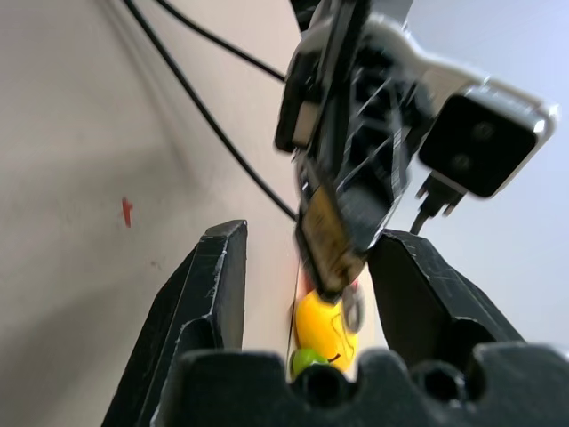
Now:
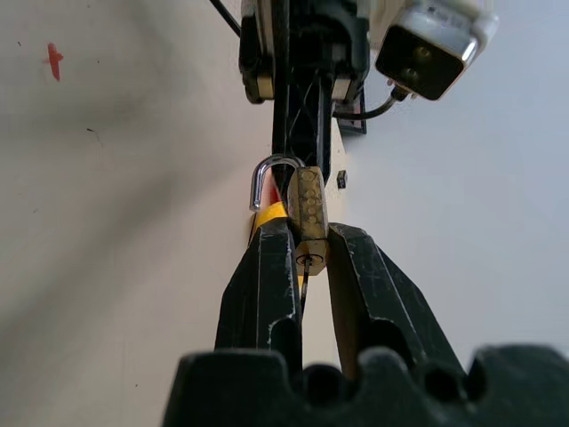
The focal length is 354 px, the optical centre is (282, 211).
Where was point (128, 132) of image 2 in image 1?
[183, 255]
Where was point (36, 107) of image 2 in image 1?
[114, 254]
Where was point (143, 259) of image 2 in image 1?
hidden
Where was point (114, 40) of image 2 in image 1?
[169, 178]
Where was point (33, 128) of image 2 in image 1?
[111, 274]
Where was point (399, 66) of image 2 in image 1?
moved
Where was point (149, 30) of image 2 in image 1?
[195, 160]
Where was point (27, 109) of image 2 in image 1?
[107, 259]
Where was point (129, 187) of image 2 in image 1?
hidden
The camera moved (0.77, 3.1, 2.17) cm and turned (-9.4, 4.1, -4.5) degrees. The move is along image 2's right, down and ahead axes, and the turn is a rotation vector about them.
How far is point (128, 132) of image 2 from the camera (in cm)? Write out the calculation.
Match in image 1: (183, 255)
Lens distortion: small
Corrected for the turn = (183, 255) rotated by (9.4, -4.1, 4.5) degrees = (155, 188)
Disparity in y = 188 - 132 = 56 px
Pixels from centre = 188 - 211 = -23 px
Depth = (focal length × move down - pixels from centre × move ahead) / disparity = (354 × 3.1 - (-23) × 2.17) / 56 = (1097.4 - (-49.91)) / 56 = 1147.31 / 56 = 20.5 cm
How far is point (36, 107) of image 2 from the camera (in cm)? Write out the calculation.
Match in image 1: (114, 254)
Lens distortion: small
Corrected for the turn = (114, 254) rotated by (9.4, -4.1, 4.5) degrees = (82, 181)
Disparity in y = 181 - 107 = 74 px
Pixels from centre = 181 - 211 = -30 px
Depth = (focal length × move down - pixels from centre × move ahead) / disparity = (354 × 3.1 - (-30) × 2.17) / 74 = (1097.4 - (-65.1)) / 74 = 1162.5 / 74 = 15.7 cm
